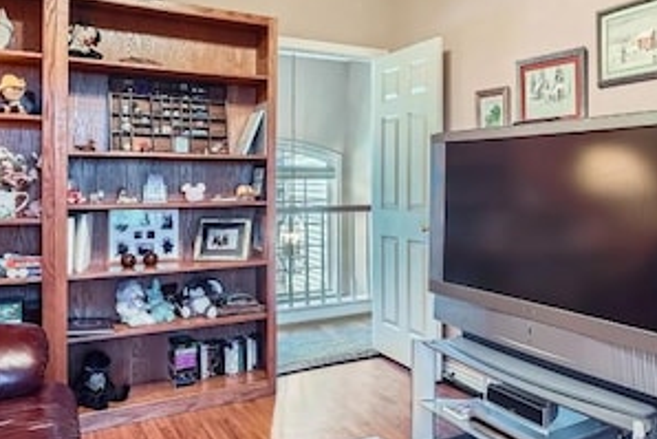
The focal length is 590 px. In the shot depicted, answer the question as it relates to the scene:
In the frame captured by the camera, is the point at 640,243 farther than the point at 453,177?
No

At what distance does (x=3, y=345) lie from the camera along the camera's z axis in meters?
2.16

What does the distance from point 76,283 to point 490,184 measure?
2.26 metres

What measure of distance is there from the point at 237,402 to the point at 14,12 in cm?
224

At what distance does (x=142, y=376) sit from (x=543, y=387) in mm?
2333

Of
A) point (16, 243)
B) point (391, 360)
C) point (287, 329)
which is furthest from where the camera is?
point (287, 329)

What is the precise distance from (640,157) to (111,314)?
2769 millimetres

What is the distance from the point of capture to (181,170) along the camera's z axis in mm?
3500

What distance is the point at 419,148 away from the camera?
3.58 metres

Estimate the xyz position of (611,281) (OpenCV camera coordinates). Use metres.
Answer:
(0.87, 0.19, 1.71)

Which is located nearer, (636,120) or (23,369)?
(636,120)

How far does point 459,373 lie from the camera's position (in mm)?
2937

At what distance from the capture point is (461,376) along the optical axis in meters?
2.95

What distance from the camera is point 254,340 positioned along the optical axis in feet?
11.7

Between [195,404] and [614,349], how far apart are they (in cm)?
221

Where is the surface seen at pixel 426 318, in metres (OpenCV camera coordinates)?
(0.61, 0.59, 3.56)

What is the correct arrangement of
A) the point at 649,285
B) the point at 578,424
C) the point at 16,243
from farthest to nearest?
1. the point at 16,243
2. the point at 578,424
3. the point at 649,285

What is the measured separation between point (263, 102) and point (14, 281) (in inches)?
58.3

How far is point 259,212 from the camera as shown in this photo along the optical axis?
3558 millimetres

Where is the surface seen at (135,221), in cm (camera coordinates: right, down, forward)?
(-100, 0, 338)

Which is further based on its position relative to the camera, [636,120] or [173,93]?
[173,93]

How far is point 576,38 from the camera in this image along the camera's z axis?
102 inches

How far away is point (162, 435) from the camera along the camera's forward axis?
9.64 feet
